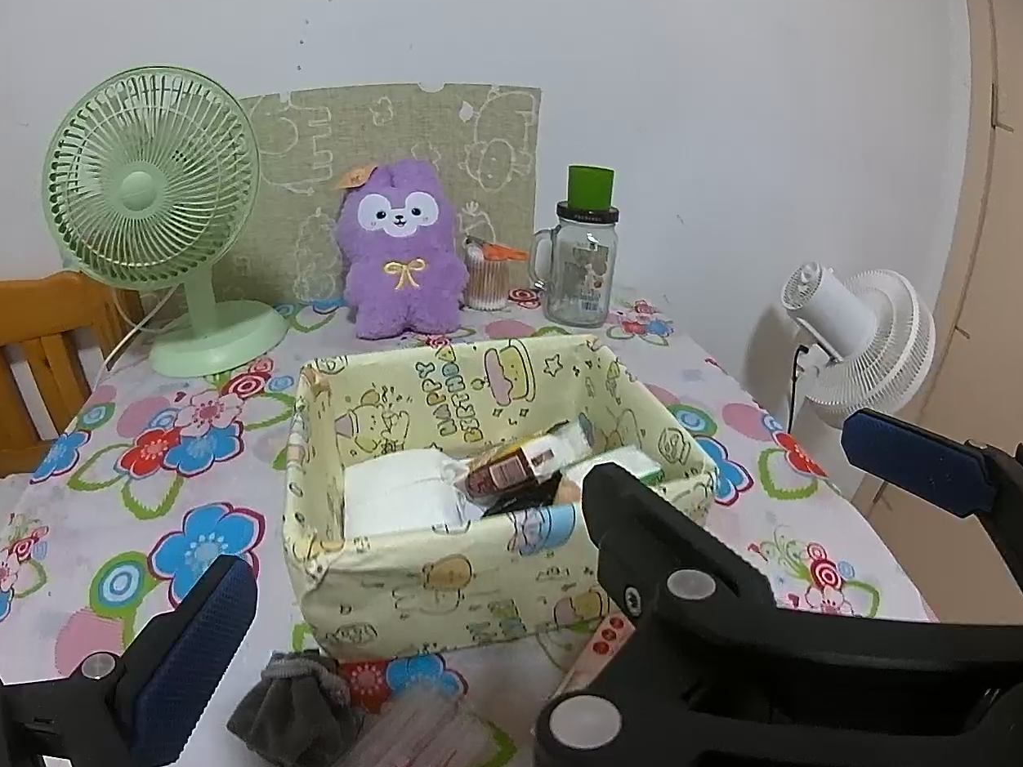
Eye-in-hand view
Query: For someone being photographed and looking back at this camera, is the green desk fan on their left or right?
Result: right
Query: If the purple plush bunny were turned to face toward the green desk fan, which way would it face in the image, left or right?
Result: left
